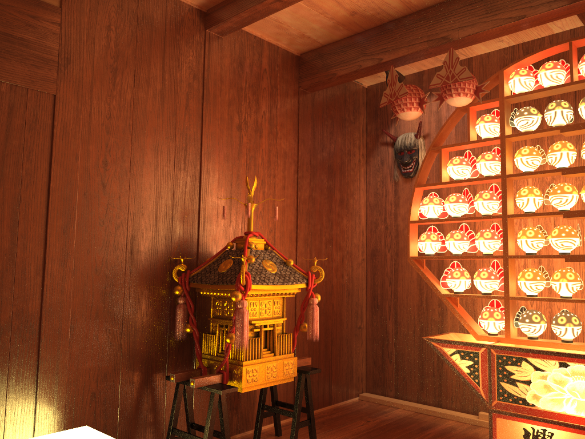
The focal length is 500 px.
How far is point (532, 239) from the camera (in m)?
2.635
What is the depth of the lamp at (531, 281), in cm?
268.6
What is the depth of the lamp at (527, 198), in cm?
271.8
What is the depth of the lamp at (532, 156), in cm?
275.1
